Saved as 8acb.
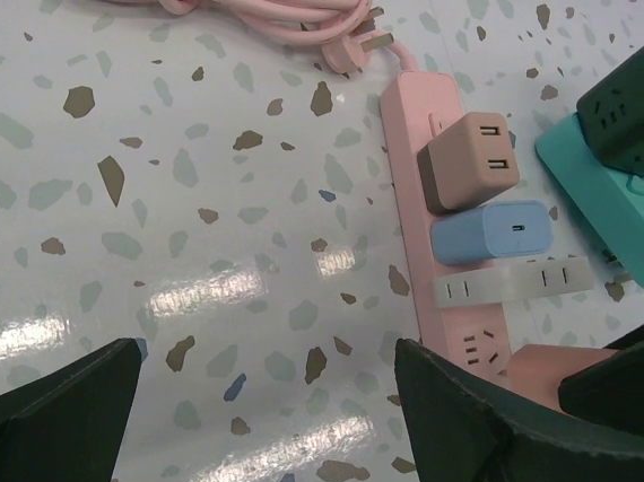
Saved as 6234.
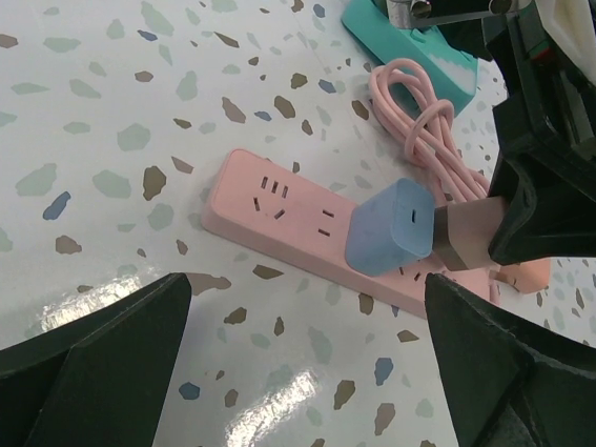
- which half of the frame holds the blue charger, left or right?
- right
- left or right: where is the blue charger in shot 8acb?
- right
